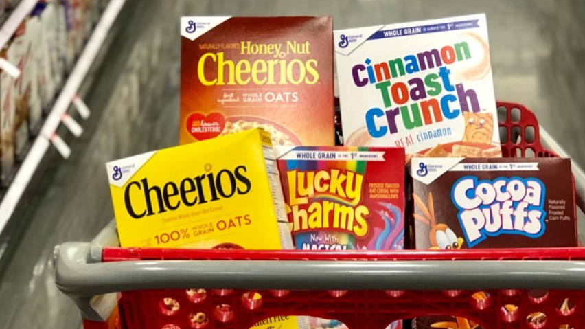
Query: Quick one: the cocoa puffs box near (491, 202) or pixel (379, 264), which is farther out from the camera?
a. pixel (379, 264)
b. the cocoa puffs box near (491, 202)
Result: b. the cocoa puffs box near (491, 202)
Query: farther from camera: pixel (293, 97) or the yellow cheerios box near (201, 195)?
a. pixel (293, 97)
b. the yellow cheerios box near (201, 195)
Result: a. pixel (293, 97)
Query: Estimate the camera's range to the gray cart handle.
a. 119 cm
b. 213 cm
Result: a. 119 cm
Query: For pixel (247, 283) and pixel (279, 37), whose distance to the camera is larger?
a. pixel (279, 37)
b. pixel (247, 283)
Result: a. pixel (279, 37)
